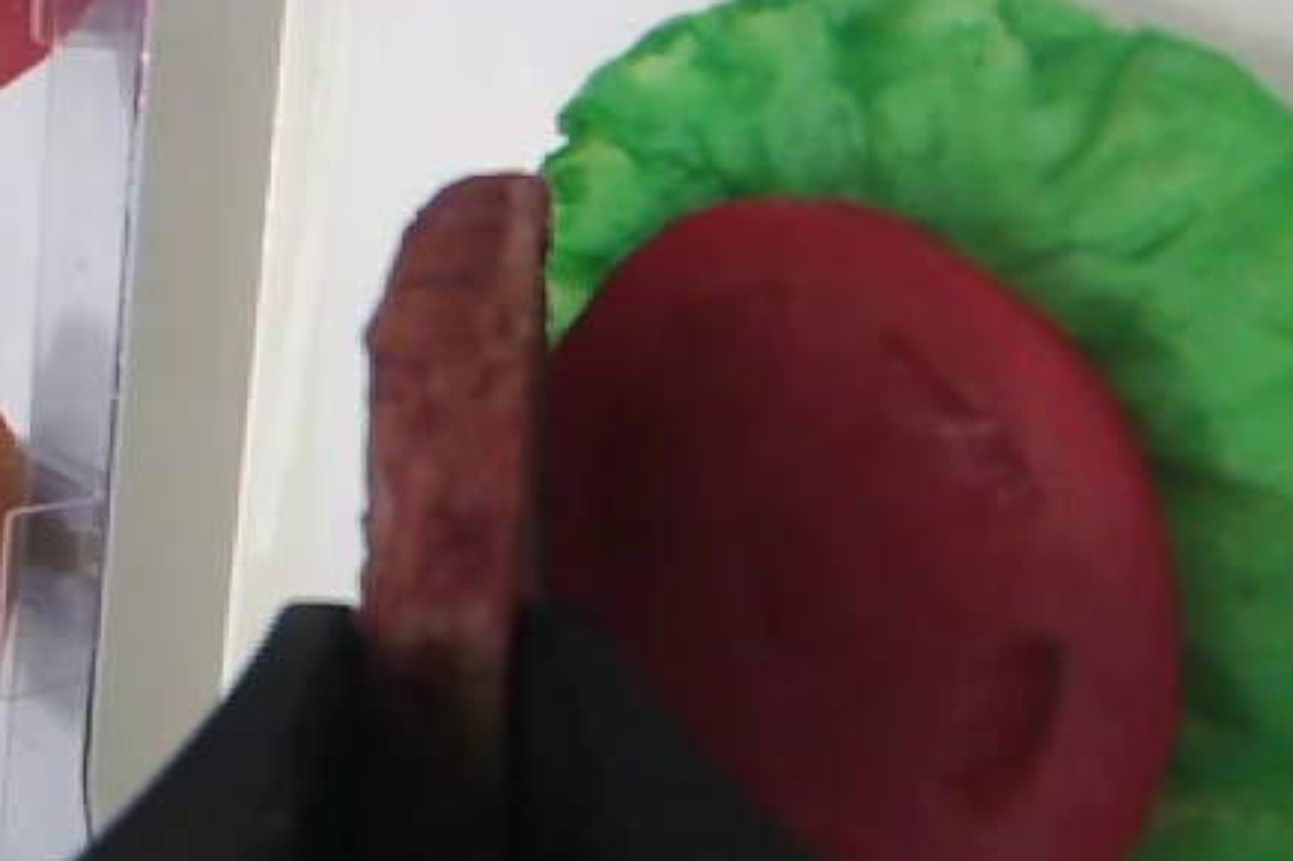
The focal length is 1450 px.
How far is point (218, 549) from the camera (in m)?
0.284
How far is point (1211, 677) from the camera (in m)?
0.140
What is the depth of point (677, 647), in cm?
17.0
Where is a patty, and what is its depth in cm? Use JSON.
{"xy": [457, 418], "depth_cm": 11.1}
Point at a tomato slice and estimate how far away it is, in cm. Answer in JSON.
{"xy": [844, 570], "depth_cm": 15.6}
